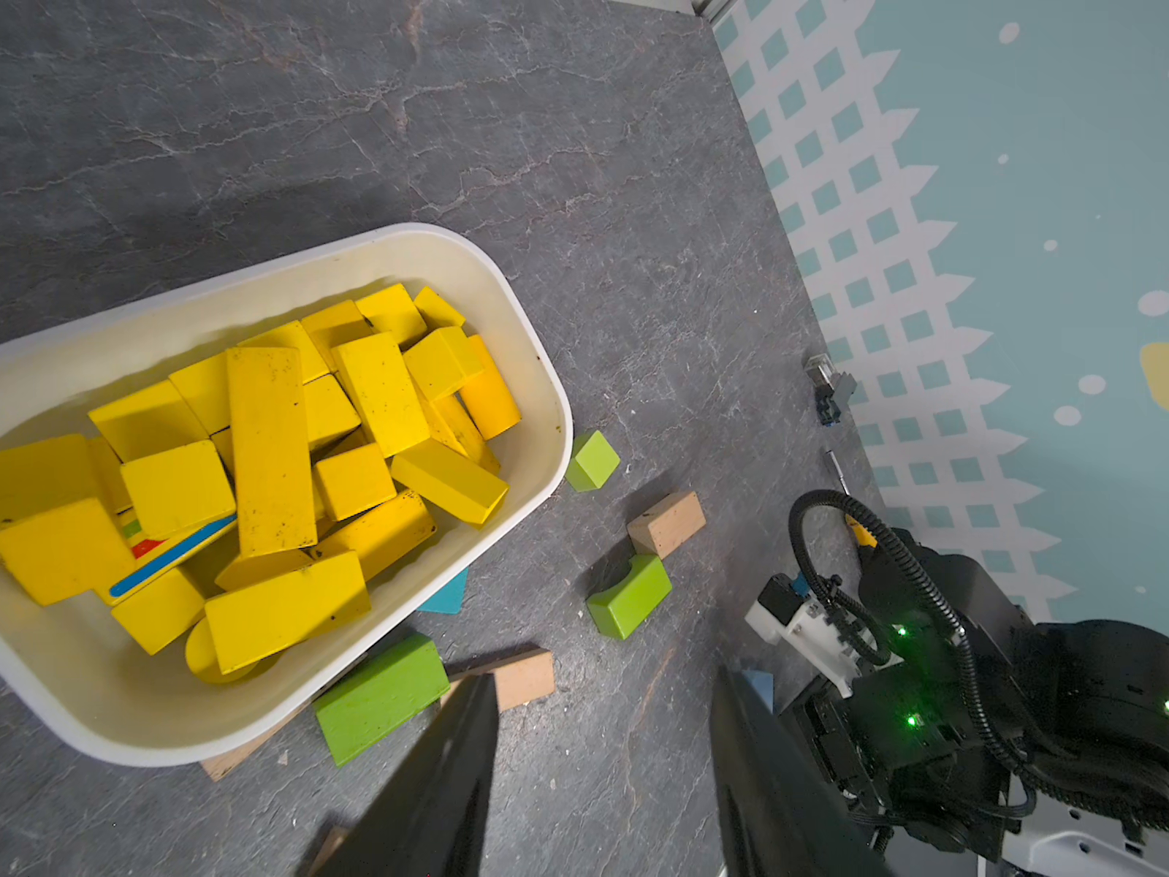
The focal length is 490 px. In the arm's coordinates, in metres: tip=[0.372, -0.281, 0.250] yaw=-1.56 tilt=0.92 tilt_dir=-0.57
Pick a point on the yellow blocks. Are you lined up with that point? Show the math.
Yellow blocks: pixel (270, 449)
Going straight down, the gripper lands at: (387, 624)
Offset right in the image: about -0.055 m
Offset up in the image: about 0.075 m
Image right, in the arm's axes = (cos(yaw), sin(yaw)) = (cos(-1.56), sin(-1.56)) = (0.011, -1.000)
Image up, in the arm's axes = (-sin(yaw), cos(yaw)) = (1.000, 0.011)
Move = offset right * image right + offset up * image up = -0.055 * (0.011, -1.000) + 0.075 * (1.000, 0.011) = (0.074, 0.056) m
New position = tip + move = (0.372, -0.281) + (0.074, 0.056) = (0.446, -0.225) m
Distance to move = sqrt(0.074^2 + 0.056^2) = 0.093 m
Lined up (within 0.02 m)? 0.093 >= 0.02, so no
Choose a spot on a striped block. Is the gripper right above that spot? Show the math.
Striped block: pixel (174, 552)
Going straight down, the gripper lands at: (387, 624)
Offset right in the image: about -0.084 m
Offset up in the image: about 0.030 m
Image right, in the arm's axes = (cos(yaw), sin(yaw)) = (cos(-1.56), sin(-1.56)) = (0.011, -1.000)
Image up, in the arm's axes = (-sin(yaw), cos(yaw)) = (1.000, 0.011)
Move = offset right * image right + offset up * image up = -0.084 * (0.011, -1.000) + 0.030 * (1.000, 0.011) = (0.029, 0.084) m
New position = tip + move = (0.372, -0.281) + (0.029, 0.084) = (0.401, -0.197) m
Distance to move = sqrt(0.029^2 + 0.084^2) = 0.089 m
Lined up (within 0.02 m)? 0.089 >= 0.02, so no
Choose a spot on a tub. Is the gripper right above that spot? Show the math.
Tub: pixel (121, 722)
Going straight down, the gripper lands at: (387, 624)
Offset right in the image: about -0.087 m
Offset up in the image: about -0.027 m
Image right, in the arm's axes = (cos(yaw), sin(yaw)) = (cos(-1.56), sin(-1.56)) = (0.011, -1.000)
Image up, in the arm's axes = (-sin(yaw), cos(yaw)) = (1.000, 0.011)
Move = offset right * image right + offset up * image up = -0.087 * (0.011, -1.000) + (-0.027) * (1.000, 0.011) = (-0.028, 0.087) m
New position = tip + move = (0.372, -0.281) + (-0.028, 0.087) = (0.344, -0.194) m
Distance to move = sqrt((-0.028)^2 + 0.087^2) = 0.091 m
Lined up (within 0.02 m)? 0.091 >= 0.02, so no
